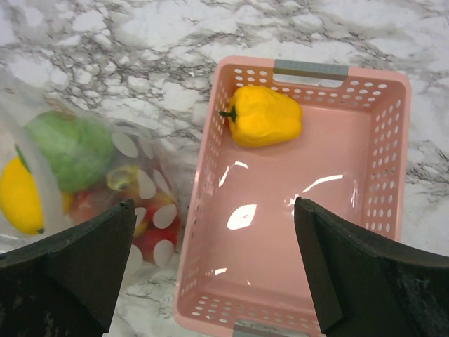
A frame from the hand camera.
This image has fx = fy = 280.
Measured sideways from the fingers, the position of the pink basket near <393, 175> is 179 mm to the right.
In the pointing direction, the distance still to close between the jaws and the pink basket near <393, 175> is 96 mm.
